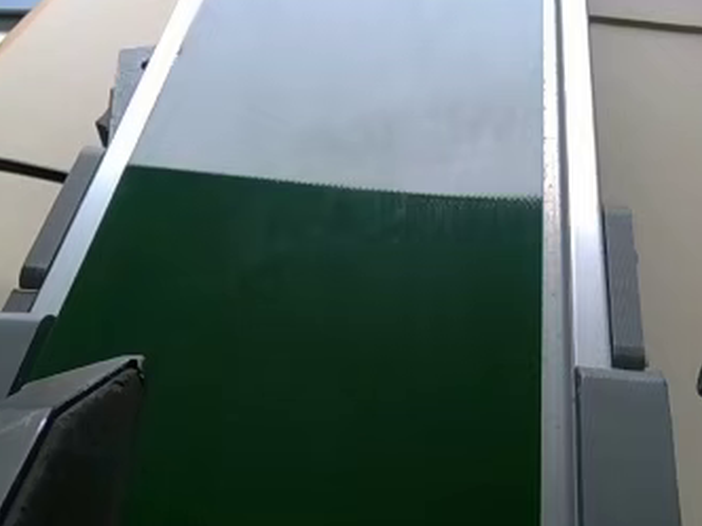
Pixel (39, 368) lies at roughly 0.143m from the camera.
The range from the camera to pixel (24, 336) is 0.146m.
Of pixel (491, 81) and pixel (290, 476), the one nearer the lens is pixel (290, 476).
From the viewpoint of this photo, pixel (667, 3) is 0.316m away.
